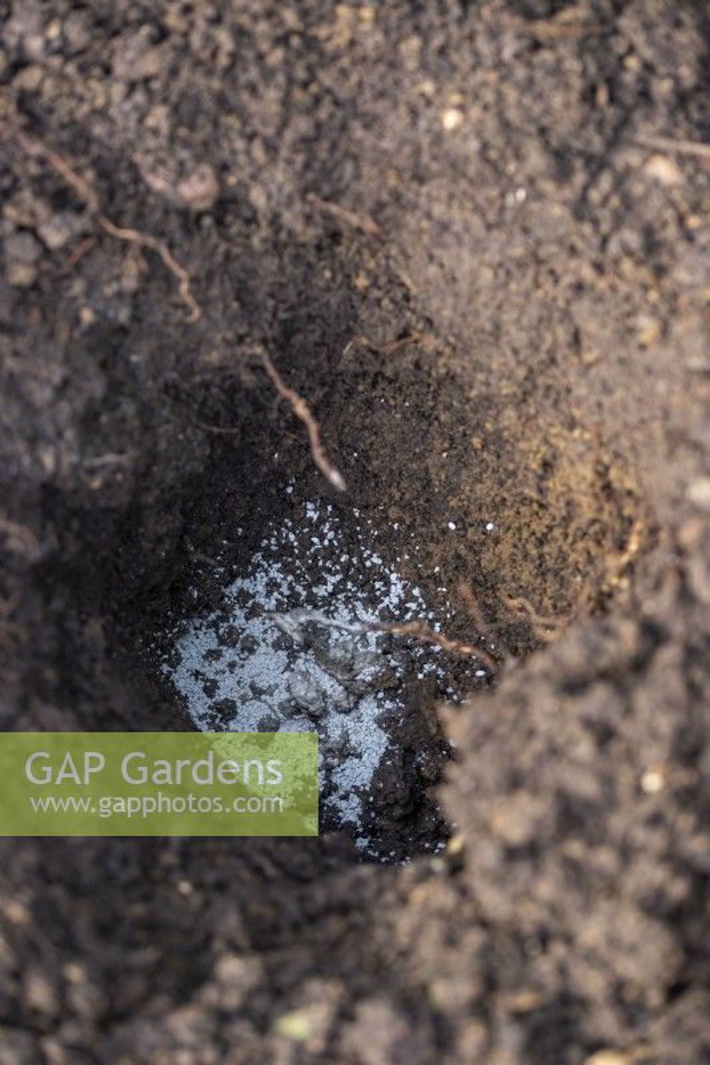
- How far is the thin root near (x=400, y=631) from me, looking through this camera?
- I'd say 61.3 cm.
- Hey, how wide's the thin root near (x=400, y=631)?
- It measures about 0.4 cm.
